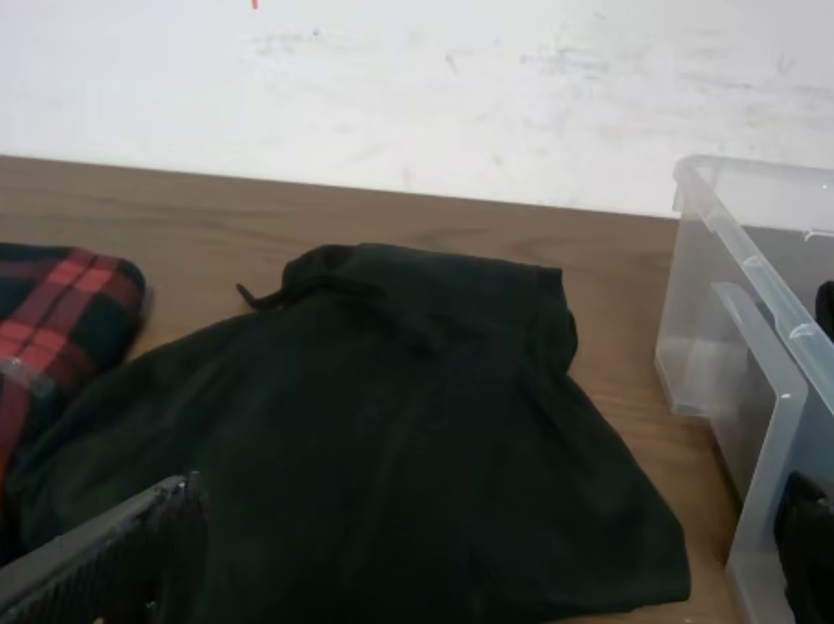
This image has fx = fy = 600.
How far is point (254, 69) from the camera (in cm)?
57.0
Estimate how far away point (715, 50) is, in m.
0.548
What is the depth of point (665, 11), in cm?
53.3
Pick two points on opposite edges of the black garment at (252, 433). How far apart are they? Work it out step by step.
True size ≈ 26.4 cm
Edge pixels: (50, 433), (613, 433)
Apparent size = 613 - 50 = 563 px
